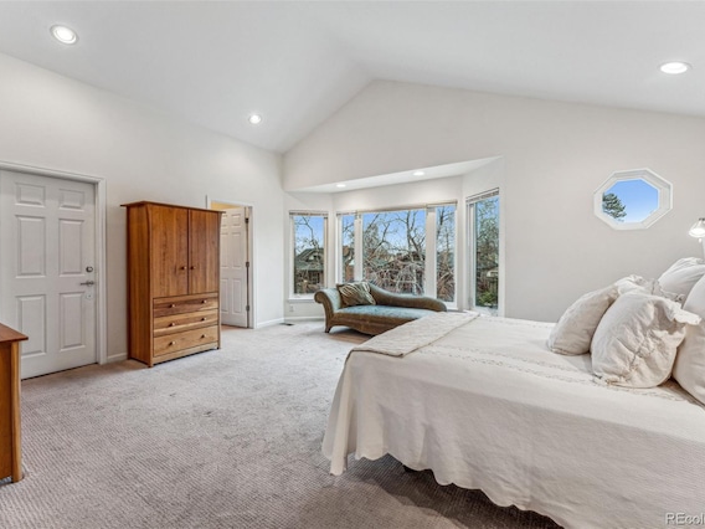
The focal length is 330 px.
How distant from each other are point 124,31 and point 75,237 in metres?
2.08

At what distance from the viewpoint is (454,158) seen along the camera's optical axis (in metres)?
4.09

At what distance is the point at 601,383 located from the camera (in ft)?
4.24

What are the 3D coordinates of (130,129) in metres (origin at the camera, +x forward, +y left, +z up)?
(3.80, 2.59, 1.57)

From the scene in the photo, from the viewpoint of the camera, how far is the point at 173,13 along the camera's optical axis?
2.91 meters

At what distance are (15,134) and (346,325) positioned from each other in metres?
4.13

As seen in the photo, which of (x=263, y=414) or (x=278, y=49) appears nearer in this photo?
(x=263, y=414)

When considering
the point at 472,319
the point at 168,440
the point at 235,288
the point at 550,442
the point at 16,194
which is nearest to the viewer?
the point at 550,442

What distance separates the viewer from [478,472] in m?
1.37

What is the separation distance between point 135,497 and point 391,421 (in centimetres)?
131

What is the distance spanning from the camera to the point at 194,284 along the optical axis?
12.9 feet

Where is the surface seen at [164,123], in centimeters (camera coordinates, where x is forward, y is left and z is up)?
(411, 237, 178)

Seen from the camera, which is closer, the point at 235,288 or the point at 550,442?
the point at 550,442

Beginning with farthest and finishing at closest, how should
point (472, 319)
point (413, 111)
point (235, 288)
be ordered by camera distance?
1. point (235, 288)
2. point (413, 111)
3. point (472, 319)

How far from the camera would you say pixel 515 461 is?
4.25 feet

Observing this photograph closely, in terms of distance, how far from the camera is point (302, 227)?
19.8ft

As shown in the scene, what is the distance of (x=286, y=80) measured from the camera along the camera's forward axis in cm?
417

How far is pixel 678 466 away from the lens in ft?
3.44

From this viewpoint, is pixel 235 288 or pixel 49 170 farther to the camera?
pixel 235 288

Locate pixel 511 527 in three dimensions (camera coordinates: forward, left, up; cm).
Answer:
(142, -68, -113)

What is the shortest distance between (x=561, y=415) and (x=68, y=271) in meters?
4.35

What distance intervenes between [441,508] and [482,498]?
22 cm

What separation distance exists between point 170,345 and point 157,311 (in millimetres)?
431
